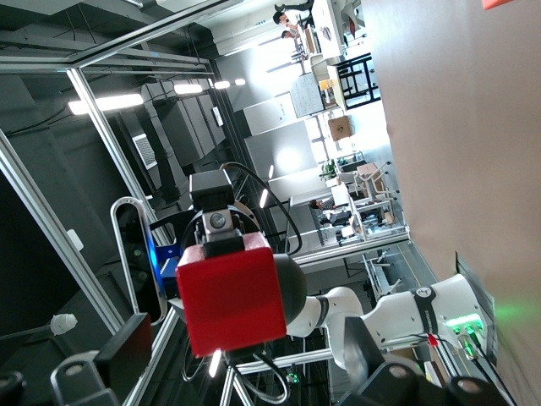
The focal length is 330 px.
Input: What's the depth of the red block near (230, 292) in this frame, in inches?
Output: It's 8.1 inches away.
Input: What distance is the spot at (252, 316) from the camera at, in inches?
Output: Somewhere near 8.2 inches.
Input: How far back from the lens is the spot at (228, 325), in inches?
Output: Around 8.2 inches.
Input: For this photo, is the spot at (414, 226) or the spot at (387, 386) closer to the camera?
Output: Going with the spot at (387, 386).
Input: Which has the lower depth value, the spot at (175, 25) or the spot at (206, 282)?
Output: The spot at (206, 282) is nearer the lens.
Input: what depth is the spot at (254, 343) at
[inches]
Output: 8.4 inches or so.
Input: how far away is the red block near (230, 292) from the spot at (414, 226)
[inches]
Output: Around 51.4 inches.
